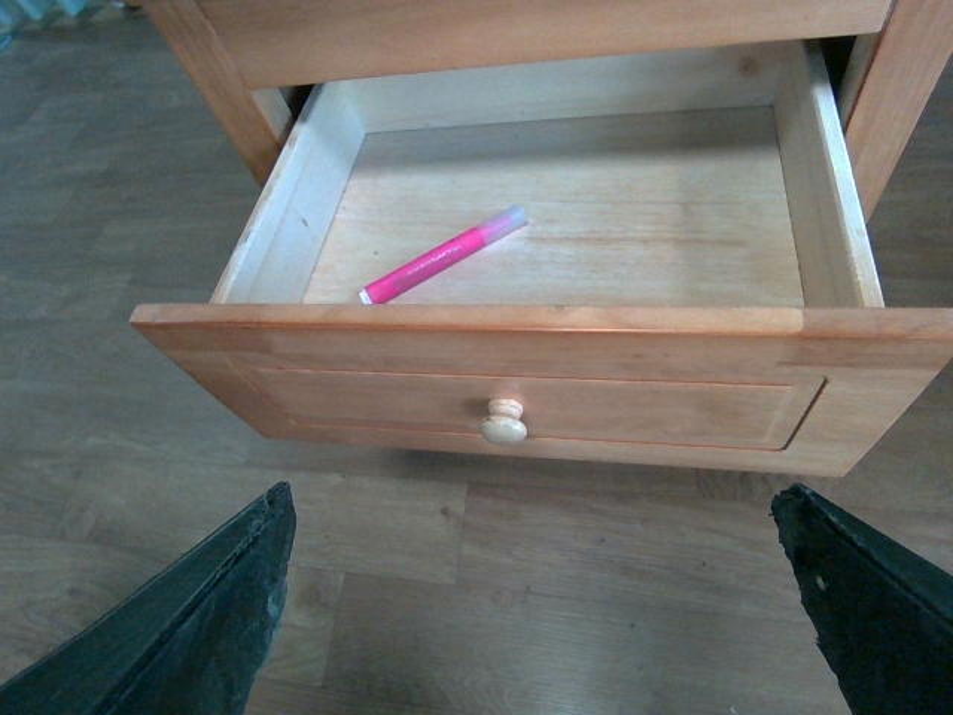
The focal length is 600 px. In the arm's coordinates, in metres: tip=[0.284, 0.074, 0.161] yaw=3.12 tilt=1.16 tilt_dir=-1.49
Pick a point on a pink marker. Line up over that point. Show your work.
Pink marker: at (442, 258)
Spot straight below the gripper: below the image
Offset right in the image ~ -0.077 m
Offset up in the image ~ 0.265 m
Image right, in the arm's axes = (cos(yaw), sin(yaw)) = (cos(3.12), sin(3.12)) = (-1.000, 0.022)
Image up, in the arm's axes = (-sin(yaw), cos(yaw)) = (-0.022, -1.000)
Move = offset right * image right + offset up * image up = -0.077 * (-1.000, 0.022) + 0.265 * (-0.022, -1.000) = (0.071, -0.267) m
Target = tip + move = (0.284, 0.074) + (0.071, -0.267) = (0.355, -0.193) m
Length of the move = sqrt(0.071**2 + (-0.267)**2) = 0.276 m
Lined up before moving (within 0.02 m)? 0.276 >= 0.02, so no
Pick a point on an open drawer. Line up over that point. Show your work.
Open drawer: at (627, 365)
Spot straight below the gripper: below the image
Offset right in the image ~ 0.031 m
Offset up in the image ~ 0.117 m
Image right, in the arm's axes = (cos(yaw), sin(yaw)) = (cos(3.12), sin(3.12)) = (-1.000, 0.022)
Image up, in the arm's axes = (-sin(yaw), cos(yaw)) = (-0.022, -1.000)
Move = offset right * image right + offset up * image up = 0.031 * (-1.000, 0.022) + 0.117 * (-0.022, -1.000) = (-0.034, -0.116) m
Target = tip + move = (0.284, 0.074) + (-0.034, -0.116) = (0.250, -0.042) m
Length of the move = sqrt((-0.034)**2 + (-0.116)**2) = 0.121 m
Lined up before moving (within 0.02 m)? 0.121 >= 0.02, so no
